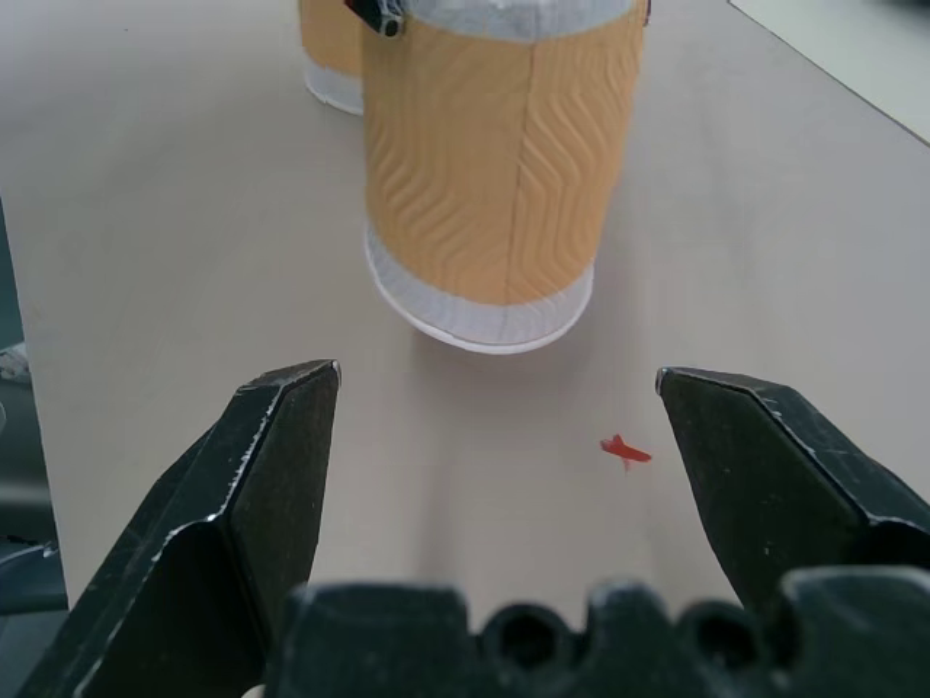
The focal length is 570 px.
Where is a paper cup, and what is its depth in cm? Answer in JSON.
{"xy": [499, 102], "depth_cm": 12.3}
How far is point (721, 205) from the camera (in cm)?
25.9
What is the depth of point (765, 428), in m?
0.071
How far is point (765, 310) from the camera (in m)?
0.225
